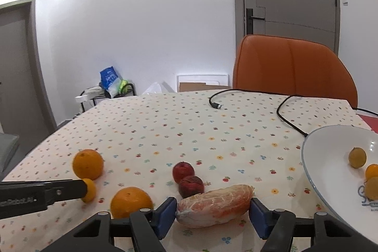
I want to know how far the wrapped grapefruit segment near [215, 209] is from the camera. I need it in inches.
About 4.9 in.
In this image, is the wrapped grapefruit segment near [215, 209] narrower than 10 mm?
Nope.
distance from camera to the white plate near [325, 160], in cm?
About 20.5 cm.
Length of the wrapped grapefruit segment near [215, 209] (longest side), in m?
About 0.053 m.
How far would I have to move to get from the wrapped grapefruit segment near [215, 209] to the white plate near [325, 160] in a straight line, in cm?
About 15.8 cm.
